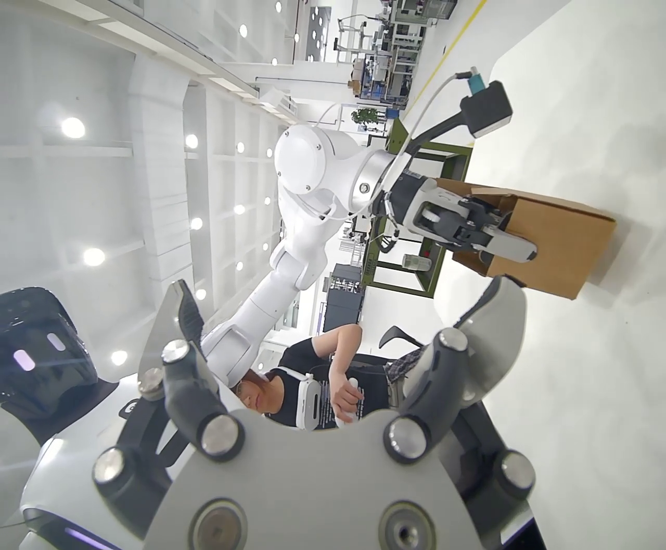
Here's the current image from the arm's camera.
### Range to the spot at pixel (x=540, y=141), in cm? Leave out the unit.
33.4

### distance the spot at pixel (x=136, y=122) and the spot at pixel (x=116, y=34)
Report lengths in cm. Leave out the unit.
111.9

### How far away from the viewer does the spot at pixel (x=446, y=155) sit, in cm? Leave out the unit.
114.6

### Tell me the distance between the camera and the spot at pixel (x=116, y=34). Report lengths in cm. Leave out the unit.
292.0

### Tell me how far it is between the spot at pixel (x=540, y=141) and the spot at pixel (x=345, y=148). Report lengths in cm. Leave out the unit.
31.0

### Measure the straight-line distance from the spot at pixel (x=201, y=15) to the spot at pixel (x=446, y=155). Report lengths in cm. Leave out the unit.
505.5

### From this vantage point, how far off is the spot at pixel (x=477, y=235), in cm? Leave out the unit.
21.6

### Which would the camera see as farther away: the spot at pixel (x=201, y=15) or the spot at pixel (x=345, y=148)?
spot at pixel (x=201, y=15)

